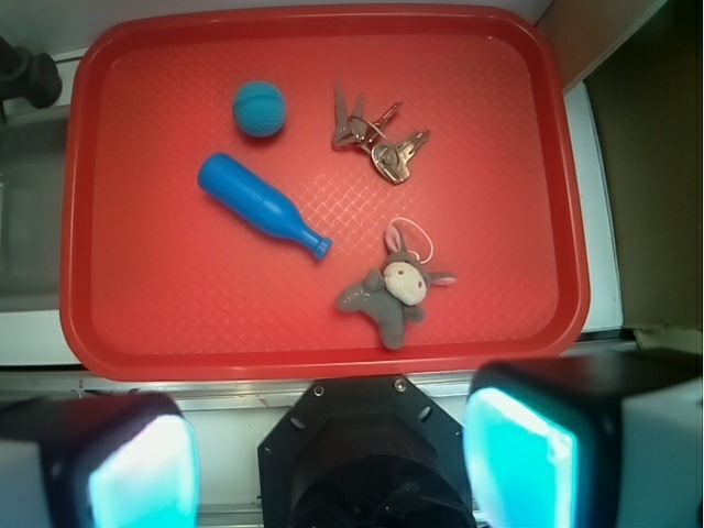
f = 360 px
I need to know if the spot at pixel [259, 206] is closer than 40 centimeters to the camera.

yes

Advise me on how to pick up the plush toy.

Grip it gently around its soft body and keep the thin loop from snagging.

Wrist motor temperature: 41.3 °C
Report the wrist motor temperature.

41.3 °C

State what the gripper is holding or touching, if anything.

The gripper isn't holding or touching anything.

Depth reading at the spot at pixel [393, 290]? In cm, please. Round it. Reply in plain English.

Approximately 24 centimeters.

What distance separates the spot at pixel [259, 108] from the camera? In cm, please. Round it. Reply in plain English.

Around 25 centimeters.

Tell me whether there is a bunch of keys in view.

Yes, there is.

